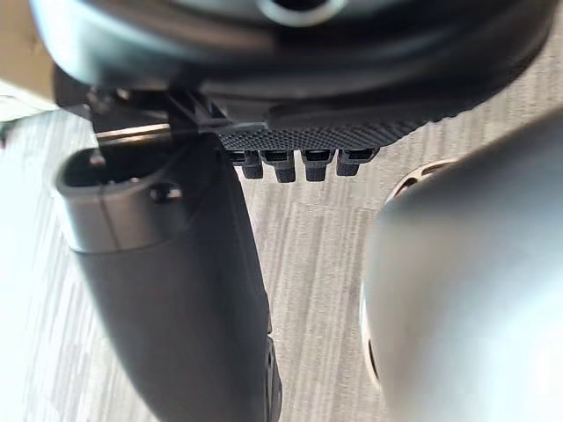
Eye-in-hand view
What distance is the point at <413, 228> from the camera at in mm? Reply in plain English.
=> It's 104 mm away.
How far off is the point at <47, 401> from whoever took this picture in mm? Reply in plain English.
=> 1219 mm from the camera.
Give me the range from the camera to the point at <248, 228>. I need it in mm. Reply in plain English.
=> That's 64 mm.
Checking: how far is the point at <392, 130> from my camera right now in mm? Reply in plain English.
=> Roughly 68 mm.
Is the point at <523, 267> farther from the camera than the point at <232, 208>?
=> yep
